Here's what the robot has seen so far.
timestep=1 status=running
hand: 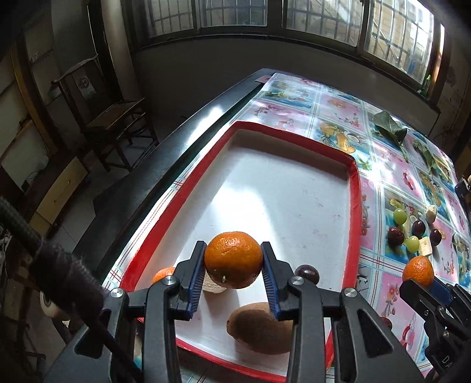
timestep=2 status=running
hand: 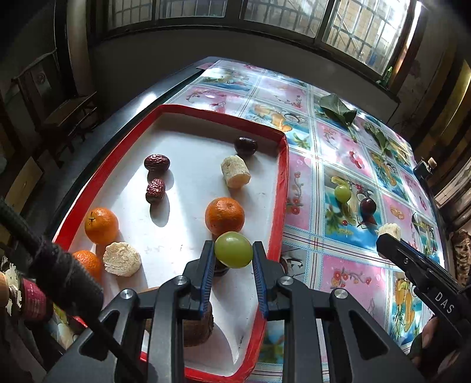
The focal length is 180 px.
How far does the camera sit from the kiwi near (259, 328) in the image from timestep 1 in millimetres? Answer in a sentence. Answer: I'd say 107 mm.
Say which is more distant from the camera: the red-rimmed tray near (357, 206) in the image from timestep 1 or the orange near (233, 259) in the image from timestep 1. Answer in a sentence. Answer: It's the red-rimmed tray.
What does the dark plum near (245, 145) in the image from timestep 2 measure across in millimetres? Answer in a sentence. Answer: It measures about 30 mm.
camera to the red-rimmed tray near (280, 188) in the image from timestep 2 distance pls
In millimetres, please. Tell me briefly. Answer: Approximately 196 mm.
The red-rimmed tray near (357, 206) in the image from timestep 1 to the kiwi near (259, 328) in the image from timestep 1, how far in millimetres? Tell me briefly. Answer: Close to 178 mm.
